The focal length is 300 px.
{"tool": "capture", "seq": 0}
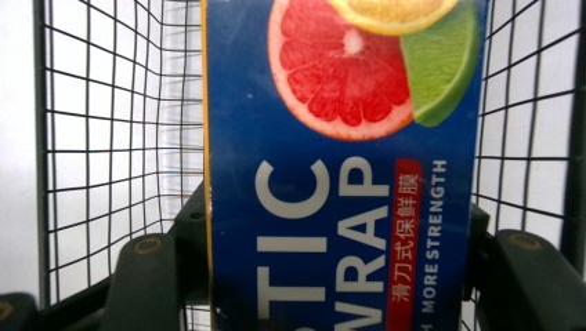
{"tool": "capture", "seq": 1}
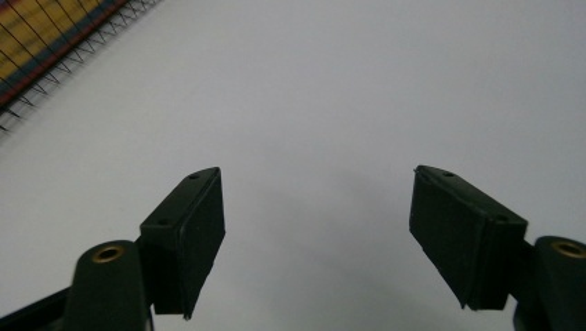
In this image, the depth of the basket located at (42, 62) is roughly 10 inches.
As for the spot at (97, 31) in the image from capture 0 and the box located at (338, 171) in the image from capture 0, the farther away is the spot at (97, 31) in the image from capture 0.
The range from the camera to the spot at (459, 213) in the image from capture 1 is 3 inches.
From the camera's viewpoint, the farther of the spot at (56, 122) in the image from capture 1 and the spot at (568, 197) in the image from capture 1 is the spot at (56, 122) in the image from capture 1.
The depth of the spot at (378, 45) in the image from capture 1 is 9 inches.
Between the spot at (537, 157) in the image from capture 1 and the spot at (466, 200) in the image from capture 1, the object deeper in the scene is the spot at (537, 157) in the image from capture 1.
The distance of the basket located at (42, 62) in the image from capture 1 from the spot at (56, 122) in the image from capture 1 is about 3 inches.
